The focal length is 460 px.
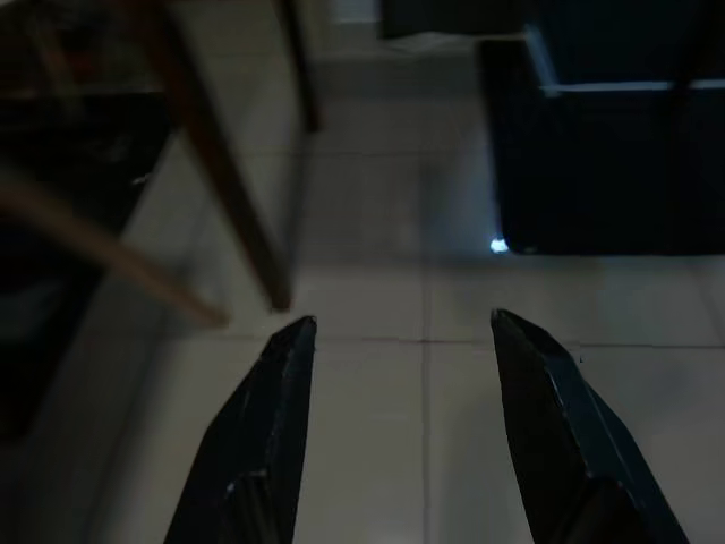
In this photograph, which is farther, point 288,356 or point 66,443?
point 66,443

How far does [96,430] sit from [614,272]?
3.449 feet

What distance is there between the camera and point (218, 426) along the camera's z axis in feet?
0.248

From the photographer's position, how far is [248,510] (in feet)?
0.219

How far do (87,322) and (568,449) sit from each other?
1096mm

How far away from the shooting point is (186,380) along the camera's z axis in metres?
0.875

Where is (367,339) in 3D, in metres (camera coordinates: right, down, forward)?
(-0.001, 0.136, 0.895)

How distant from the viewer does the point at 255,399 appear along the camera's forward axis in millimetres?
78

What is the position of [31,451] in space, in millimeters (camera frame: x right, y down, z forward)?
(-626, 338, 845)

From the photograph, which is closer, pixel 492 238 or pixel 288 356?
pixel 288 356

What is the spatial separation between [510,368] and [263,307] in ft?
2.925

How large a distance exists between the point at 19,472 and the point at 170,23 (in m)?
0.840

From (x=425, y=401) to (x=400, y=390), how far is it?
0.161 ft

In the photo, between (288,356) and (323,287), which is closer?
(288,356)

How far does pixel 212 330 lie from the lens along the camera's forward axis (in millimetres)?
928

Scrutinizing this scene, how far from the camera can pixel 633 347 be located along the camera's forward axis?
0.845m

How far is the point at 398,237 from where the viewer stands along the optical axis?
3.373ft

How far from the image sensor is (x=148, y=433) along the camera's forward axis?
0.837 meters

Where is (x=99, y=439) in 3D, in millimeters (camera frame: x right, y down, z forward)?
(-498, 314, 842)

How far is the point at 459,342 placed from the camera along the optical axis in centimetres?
87.7

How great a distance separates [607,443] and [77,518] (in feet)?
3.259
